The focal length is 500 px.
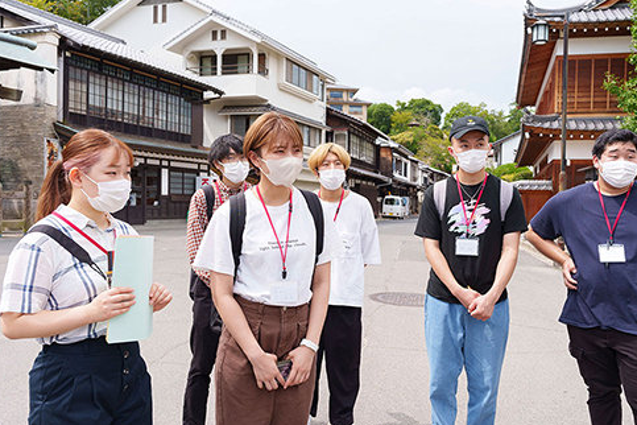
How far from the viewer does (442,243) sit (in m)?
3.02

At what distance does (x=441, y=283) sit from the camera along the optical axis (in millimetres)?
2988

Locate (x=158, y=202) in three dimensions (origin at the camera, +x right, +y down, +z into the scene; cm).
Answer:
(-759, -47, 2448)

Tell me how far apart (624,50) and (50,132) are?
835 inches

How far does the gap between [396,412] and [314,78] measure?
112 ft

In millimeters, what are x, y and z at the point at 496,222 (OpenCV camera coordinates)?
(1055, 58, 2914)

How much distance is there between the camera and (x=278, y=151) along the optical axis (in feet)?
7.04

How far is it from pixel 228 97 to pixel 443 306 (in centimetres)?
2789

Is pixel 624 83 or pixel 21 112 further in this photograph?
pixel 21 112

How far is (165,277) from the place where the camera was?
9.60m

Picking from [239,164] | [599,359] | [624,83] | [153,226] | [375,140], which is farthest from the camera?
[375,140]

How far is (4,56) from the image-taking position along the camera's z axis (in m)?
14.1

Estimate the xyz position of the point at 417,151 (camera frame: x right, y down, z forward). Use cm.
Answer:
(1371, -848, 6882)

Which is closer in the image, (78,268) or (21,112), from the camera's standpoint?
(78,268)

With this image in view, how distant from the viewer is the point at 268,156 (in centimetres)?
214

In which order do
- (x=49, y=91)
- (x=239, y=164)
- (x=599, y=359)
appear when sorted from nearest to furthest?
(x=599, y=359)
(x=239, y=164)
(x=49, y=91)

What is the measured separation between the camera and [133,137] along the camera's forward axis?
2322 cm

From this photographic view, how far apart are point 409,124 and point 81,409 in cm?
7249

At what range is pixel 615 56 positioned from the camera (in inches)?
673

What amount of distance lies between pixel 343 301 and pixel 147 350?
276 cm

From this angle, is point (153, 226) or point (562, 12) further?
point (153, 226)

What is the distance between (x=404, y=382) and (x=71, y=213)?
339 centimetres

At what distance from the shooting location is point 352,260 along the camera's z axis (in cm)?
355
